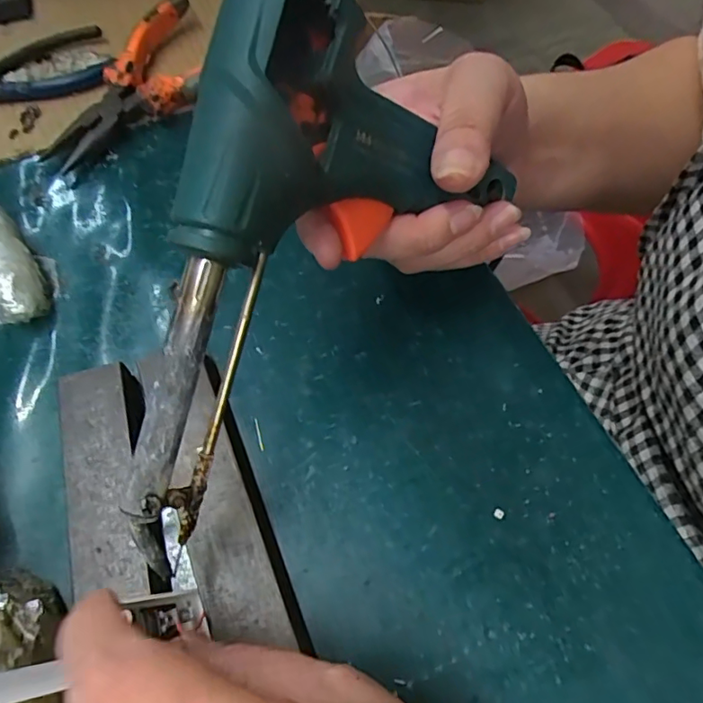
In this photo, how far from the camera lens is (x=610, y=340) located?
0.351 meters

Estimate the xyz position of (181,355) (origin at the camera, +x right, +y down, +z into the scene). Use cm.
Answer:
(-5.2, 0.1, 16.7)

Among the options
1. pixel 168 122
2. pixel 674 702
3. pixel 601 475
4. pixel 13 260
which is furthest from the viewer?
pixel 168 122

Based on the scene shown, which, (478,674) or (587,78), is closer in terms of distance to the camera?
(478,674)

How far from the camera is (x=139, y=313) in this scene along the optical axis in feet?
0.932

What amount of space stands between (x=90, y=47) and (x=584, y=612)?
1.406ft

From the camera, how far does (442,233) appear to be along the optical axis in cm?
21.2

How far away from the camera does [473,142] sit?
19.6 cm

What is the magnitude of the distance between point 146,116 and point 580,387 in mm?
318

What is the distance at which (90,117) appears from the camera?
0.326 meters

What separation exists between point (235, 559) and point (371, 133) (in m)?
0.169

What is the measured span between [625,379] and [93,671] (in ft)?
0.979

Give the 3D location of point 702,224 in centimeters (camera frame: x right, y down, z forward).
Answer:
(14.3, -5.2, 22.1)

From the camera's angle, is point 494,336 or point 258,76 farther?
point 494,336

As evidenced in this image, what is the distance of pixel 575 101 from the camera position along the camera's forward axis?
28.4cm

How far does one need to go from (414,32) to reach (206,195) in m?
0.644

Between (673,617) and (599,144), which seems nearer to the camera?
(673,617)

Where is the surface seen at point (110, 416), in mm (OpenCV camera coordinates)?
(-107, 29, 241)

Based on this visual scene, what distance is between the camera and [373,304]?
0.287m

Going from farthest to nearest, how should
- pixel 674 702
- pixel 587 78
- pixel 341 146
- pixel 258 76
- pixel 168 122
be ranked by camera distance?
pixel 168 122
pixel 587 78
pixel 674 702
pixel 341 146
pixel 258 76

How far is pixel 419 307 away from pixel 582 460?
108 mm

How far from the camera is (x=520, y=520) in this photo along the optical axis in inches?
9.31

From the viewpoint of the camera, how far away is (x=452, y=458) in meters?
0.250
